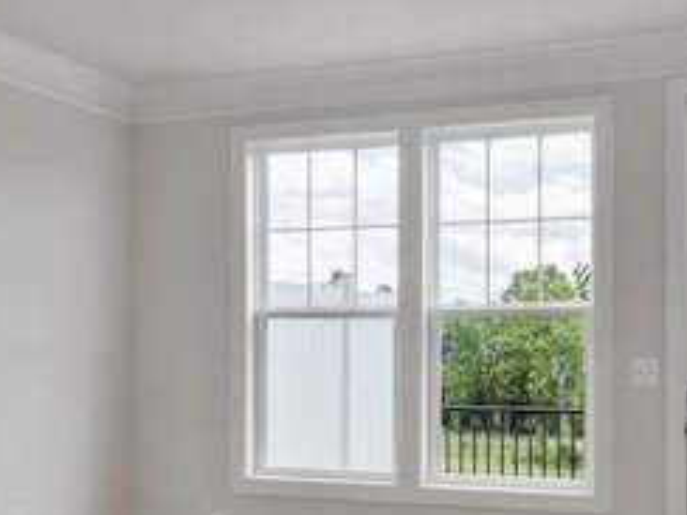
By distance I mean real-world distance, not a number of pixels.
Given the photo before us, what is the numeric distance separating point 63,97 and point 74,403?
4.92 ft

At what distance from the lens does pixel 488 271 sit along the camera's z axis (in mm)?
4570

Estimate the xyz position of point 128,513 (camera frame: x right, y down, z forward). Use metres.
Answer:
(-1.14, 1.38, 5.18)

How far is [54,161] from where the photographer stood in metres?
4.86

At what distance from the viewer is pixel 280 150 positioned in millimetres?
5125

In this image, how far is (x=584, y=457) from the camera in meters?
4.26

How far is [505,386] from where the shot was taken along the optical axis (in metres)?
4.48

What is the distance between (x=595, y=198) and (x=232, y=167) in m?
1.90

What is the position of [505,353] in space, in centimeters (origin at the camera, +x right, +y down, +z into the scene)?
(78, 46, 448)

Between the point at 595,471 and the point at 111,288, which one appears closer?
the point at 595,471

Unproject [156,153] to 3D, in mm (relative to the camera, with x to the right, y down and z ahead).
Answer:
(-972, -537, 5317)

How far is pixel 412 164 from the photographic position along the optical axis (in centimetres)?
470

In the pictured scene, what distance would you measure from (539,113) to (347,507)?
212cm

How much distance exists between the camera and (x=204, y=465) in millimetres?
5022

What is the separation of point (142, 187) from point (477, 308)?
1.97 metres

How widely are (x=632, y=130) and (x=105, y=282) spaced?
9.06ft

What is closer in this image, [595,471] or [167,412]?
[595,471]

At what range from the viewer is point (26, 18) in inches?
168

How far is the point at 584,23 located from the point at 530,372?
5.19ft

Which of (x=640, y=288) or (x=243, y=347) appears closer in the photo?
(x=640, y=288)

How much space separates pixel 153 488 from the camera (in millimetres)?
5155
